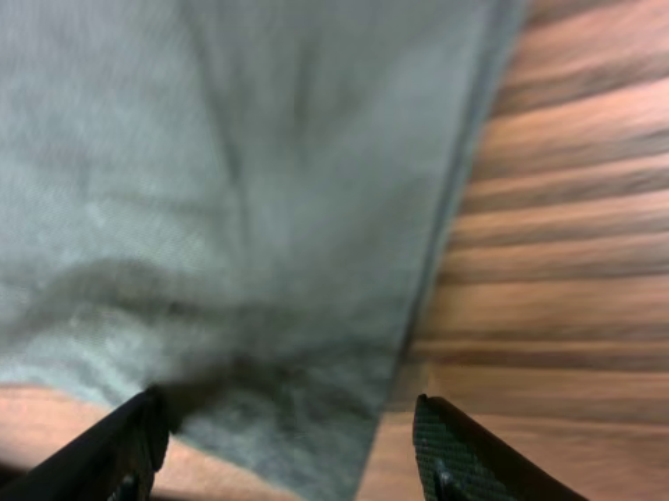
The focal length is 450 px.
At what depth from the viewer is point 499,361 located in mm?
91

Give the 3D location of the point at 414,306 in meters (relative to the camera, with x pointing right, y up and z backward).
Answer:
(0.015, -0.010, -0.085)

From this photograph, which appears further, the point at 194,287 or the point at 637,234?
the point at 194,287

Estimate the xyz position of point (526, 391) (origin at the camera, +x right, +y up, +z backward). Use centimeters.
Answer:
(3.9, -2.9, -9.6)

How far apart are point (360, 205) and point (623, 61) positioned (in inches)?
1.45

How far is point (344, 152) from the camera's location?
2.64 inches

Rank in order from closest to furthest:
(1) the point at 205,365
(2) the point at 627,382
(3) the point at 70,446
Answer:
(3) the point at 70,446 → (2) the point at 627,382 → (1) the point at 205,365

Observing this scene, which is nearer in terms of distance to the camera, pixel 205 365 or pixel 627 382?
pixel 627 382

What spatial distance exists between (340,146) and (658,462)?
0.099m

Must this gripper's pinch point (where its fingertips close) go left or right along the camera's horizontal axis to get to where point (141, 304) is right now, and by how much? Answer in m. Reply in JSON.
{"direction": "left", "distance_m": 0.035}

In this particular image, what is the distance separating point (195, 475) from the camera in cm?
16.6

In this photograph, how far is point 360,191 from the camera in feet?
0.233

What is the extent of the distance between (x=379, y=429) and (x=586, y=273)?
0.066 meters

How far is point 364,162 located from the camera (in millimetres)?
68

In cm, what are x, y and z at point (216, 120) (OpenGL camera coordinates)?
(-1.8, 2.0, -6.7)

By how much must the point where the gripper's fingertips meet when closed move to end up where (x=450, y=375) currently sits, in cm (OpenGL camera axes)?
(3.4, 0.8, -0.3)

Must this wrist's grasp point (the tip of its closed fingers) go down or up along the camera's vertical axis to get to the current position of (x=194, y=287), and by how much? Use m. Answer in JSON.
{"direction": "up", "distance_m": 0.027}

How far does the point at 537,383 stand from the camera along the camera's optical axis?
0.094m

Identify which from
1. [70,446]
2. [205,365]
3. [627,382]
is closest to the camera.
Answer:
[70,446]

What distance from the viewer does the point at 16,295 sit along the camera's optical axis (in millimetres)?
109

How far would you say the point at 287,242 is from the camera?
0.080 m

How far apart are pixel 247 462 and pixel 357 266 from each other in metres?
0.091

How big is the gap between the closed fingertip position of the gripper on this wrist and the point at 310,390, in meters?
0.015

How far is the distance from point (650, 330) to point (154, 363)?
10.6 centimetres

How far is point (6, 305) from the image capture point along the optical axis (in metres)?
0.113

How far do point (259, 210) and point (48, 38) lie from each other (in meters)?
0.041

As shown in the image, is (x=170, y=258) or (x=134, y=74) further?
(x=170, y=258)
